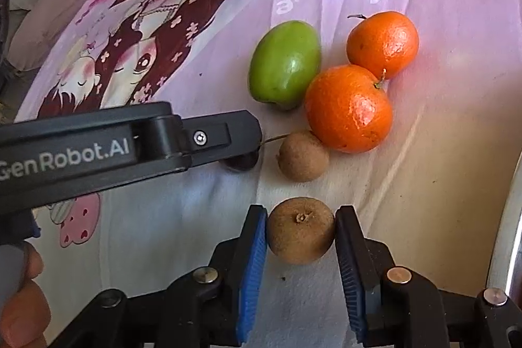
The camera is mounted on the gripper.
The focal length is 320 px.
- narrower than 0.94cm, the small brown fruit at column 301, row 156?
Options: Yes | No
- No
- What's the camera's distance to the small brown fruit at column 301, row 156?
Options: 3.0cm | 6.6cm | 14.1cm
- 14.1cm
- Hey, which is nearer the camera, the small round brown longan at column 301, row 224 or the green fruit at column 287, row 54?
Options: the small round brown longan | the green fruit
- the small round brown longan
